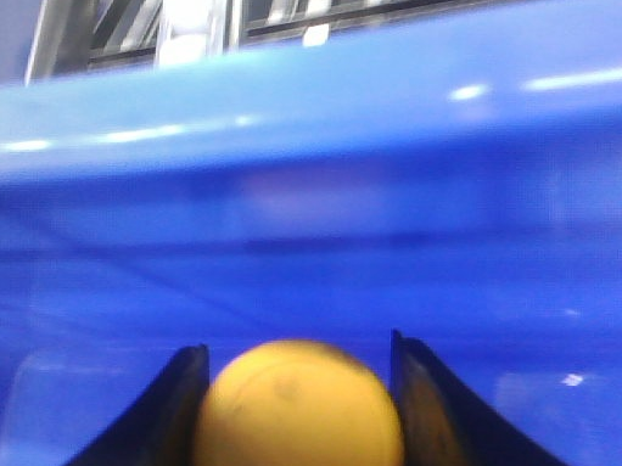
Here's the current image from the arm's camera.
Could you tell me how far apart the spot at (x=228, y=16) and the round yellow button @ (x=301, y=447) really are? Answer in a sentence. The round yellow button @ (x=301, y=447) lies at a distance from the spot at (x=228, y=16) of about 26.3 cm.
From the camera, how far is the spot at (x=228, y=16)? Answer in a sentence. The camera sees the spot at (x=228, y=16) at a depth of 30.5 cm.
i need the depth for the round yellow button @ (x=301, y=447)
Answer in a sentence. Relative to the camera, the round yellow button @ (x=301, y=447) sits at a depth of 8.6 cm.
Find the difference in distance from the camera, the spot at (x=46, y=400) versus the spot at (x=230, y=84). Answer in a sentence. Measured from the camera, the spot at (x=46, y=400) sits behind the spot at (x=230, y=84) by 18.8 cm.
Am I right that the spot at (x=5, y=286) is closer to the camera than the spot at (x=594, y=197), or not? Answer yes or no. no
I want to know how far the spot at (x=118, y=157) is from the camera. Answer in a sentence. From the viewpoint of this photo, the spot at (x=118, y=157) is 7.5 cm away.
Depth estimate for the spot at (x=250, y=153), please. Answer in a sentence. The depth of the spot at (x=250, y=153) is 7.1 cm.
Now find how far the spot at (x=5, y=286) is from the spot at (x=230, y=84). Answer in a sentence. The distance separating the spot at (x=230, y=84) and the spot at (x=5, y=286) is roughly 9.8 cm.
